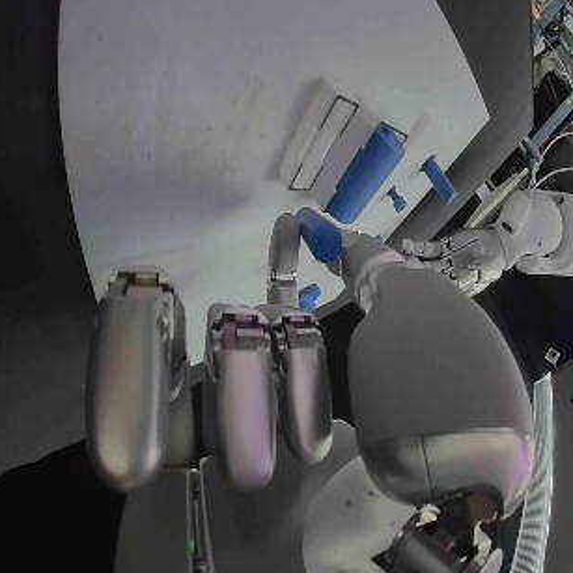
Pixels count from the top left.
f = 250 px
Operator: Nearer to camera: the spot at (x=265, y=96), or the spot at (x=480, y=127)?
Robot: the spot at (x=265, y=96)
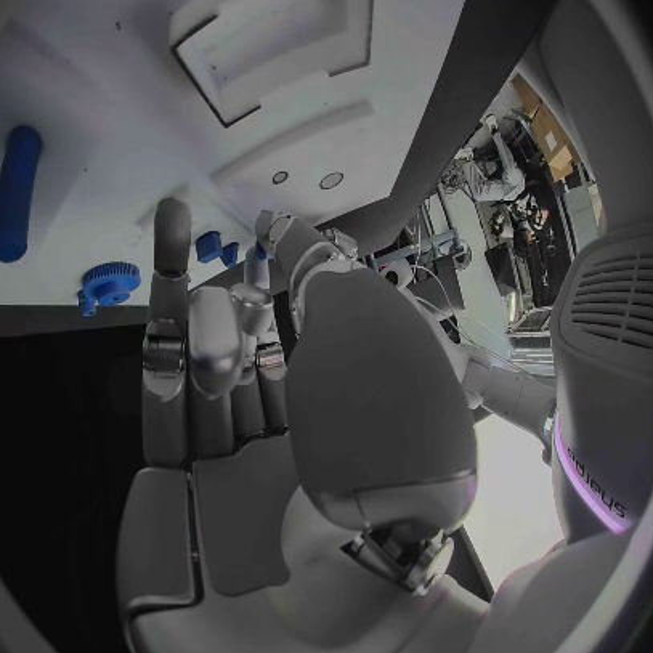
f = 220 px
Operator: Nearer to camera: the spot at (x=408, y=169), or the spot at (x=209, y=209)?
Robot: the spot at (x=209, y=209)
